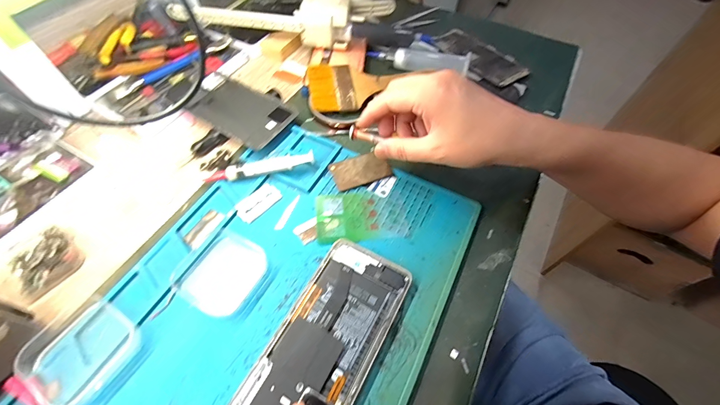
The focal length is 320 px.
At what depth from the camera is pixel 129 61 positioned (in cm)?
40.8

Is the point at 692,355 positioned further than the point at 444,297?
Yes

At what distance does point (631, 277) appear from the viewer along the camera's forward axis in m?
1.001

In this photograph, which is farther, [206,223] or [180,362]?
[206,223]

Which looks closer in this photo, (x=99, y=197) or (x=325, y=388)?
(x=325, y=388)

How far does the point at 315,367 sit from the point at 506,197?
0.778ft

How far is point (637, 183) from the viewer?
278 millimetres

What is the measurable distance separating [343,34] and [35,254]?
393 mm

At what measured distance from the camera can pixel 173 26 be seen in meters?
0.431

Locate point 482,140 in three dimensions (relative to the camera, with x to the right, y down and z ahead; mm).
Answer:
(96, -48, 252)

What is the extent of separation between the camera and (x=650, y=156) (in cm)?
28.2

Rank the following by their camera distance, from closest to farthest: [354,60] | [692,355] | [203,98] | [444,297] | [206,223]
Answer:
[444,297] < [206,223] < [203,98] < [354,60] < [692,355]

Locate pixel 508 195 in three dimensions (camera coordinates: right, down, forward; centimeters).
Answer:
(15.0, -0.8, 32.6)

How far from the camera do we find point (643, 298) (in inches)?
40.31

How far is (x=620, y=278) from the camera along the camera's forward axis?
1.033m

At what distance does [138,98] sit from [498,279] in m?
0.456

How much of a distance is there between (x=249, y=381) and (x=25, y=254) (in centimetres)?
22.4

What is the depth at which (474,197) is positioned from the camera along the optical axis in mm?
324

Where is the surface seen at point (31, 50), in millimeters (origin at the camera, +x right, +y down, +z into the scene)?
(-325, -151, 320)

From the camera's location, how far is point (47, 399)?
8.81 inches

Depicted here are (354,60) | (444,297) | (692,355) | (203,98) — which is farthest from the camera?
(692,355)

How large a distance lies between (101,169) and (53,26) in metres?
0.228

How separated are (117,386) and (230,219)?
0.146 metres
